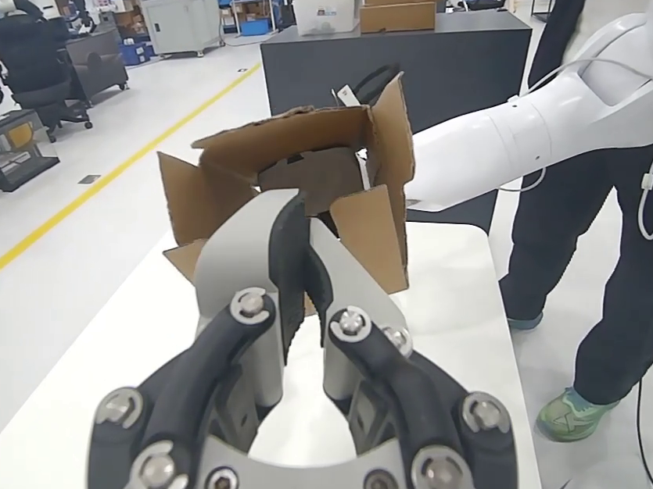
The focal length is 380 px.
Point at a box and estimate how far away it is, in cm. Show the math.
Position in the image: (398, 16)
Opposite edges: (359, 19), (436, 15)
Span in the image = sqrt((436 - 359)^2 + (19 - 15)^2) = 77 px
Physical span: about 20.9 cm
Distance from the camera = focal length * physical span / span in the image = 380 * 20.9 / 77 = 103.1 cm
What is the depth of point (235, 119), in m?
3.187
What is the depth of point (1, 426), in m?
1.122
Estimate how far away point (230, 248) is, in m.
0.103
